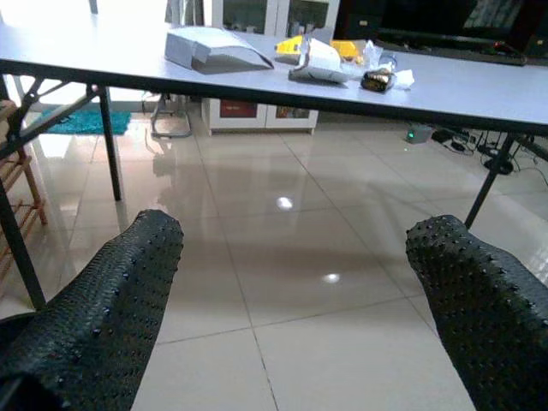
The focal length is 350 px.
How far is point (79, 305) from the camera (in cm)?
6.1
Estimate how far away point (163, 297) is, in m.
0.090
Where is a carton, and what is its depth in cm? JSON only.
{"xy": [210, 48], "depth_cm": 60.0}
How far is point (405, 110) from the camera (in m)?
0.610
